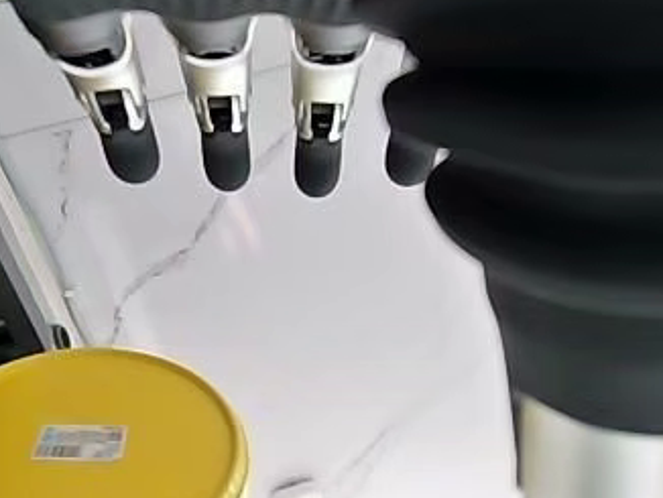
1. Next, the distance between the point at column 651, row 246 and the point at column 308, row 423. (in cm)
82.5
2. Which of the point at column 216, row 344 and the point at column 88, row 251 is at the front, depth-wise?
point at column 88, row 251
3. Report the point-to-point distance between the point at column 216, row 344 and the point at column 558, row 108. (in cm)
70.1
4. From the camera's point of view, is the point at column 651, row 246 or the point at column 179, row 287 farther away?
point at column 179, row 287
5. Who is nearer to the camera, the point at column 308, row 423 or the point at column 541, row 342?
point at column 541, row 342
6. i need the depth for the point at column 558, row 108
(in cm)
5.5
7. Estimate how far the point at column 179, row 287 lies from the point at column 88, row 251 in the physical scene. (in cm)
10.2
